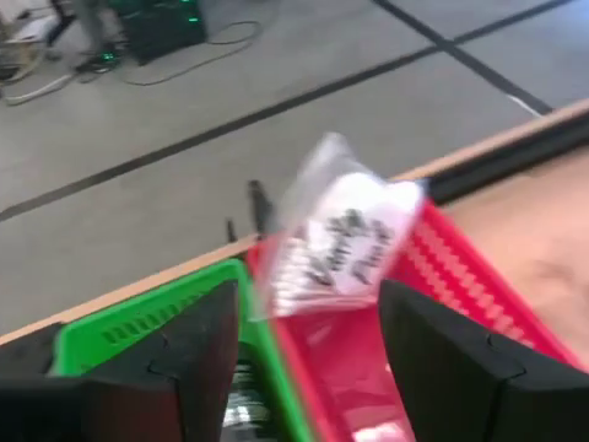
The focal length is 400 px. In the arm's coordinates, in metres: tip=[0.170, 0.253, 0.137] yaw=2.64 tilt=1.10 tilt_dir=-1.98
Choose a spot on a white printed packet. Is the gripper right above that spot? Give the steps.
White printed packet: at (346, 213)
Where the gripper would land: (349, 437)
Error right in the image ≈ 0.014 m
Error up in the image ≈ 0.077 m
Image right, in the arm's axes = (cos(yaw), sin(yaw)) = (cos(2.64), sin(2.64)) = (-0.877, 0.481)
Image up, in the arm's axes = (-sin(yaw), cos(yaw)) = (-0.481, -0.877)
Move = error right × image right + error up × image up = 0.014 × (-0.877, 0.481) + 0.077 × (-0.481, -0.877) = (-0.049, -0.061) m
Target = tip + move = (0.170, 0.253) + (-0.049, -0.061) = (0.121, 0.192) m
Length of the move = √((-0.049)² + (-0.061)²) = 0.078 m
Lined up (within 0.02 m)? 0.078 ≥ 0.02, so no
